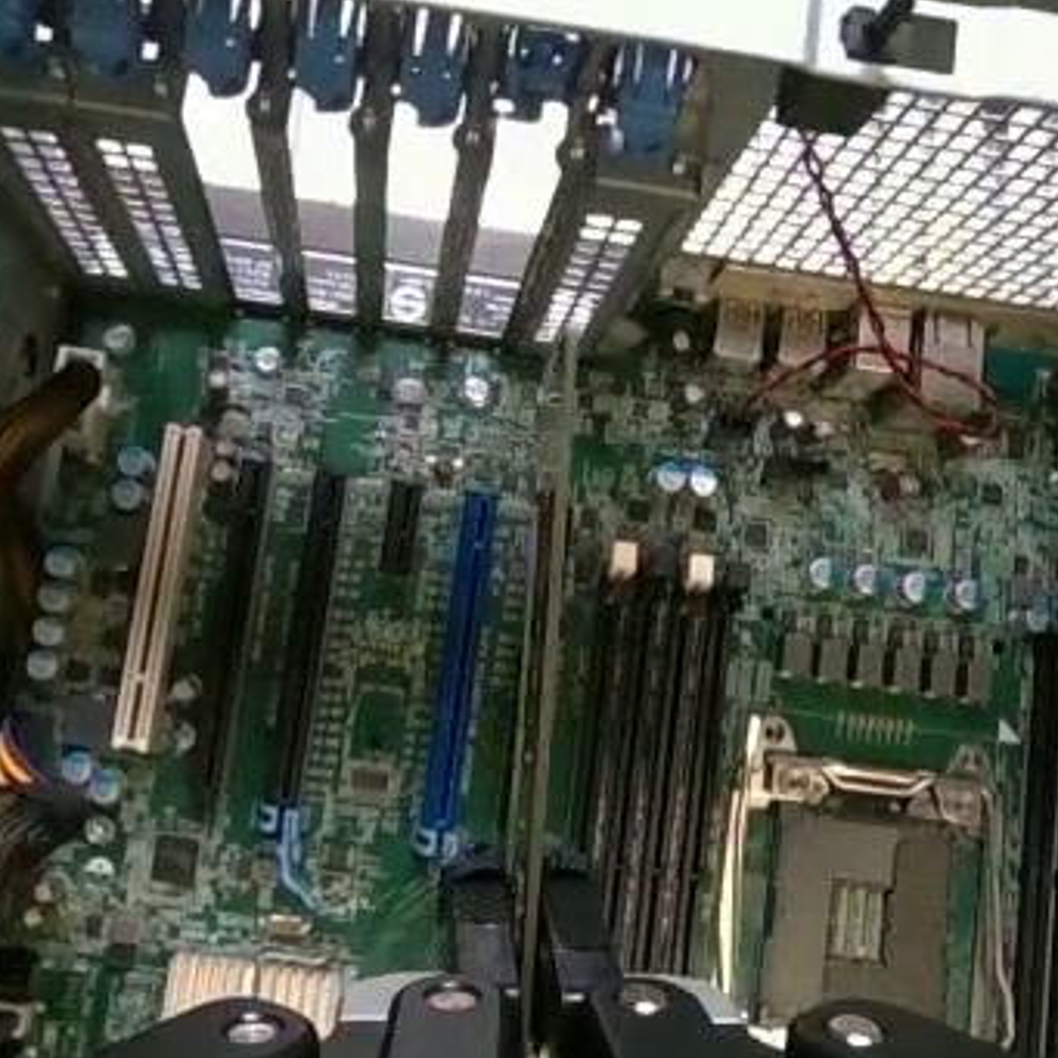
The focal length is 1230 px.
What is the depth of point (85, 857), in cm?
31.9
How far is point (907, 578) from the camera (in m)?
0.33
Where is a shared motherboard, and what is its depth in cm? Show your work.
Position in the image: (290, 671)
Edge pixels: (15, 689), (1033, 683)
Span in the image = sqrt((1033 - 15)^2 + (689 - 683)^2) = 1018 px
Real span ≈ 27.8 cm
Depth = focal length * real span / span in the image = 1230 * 27.8 / 1018 = 33.6 cm
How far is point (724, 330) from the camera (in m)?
0.33
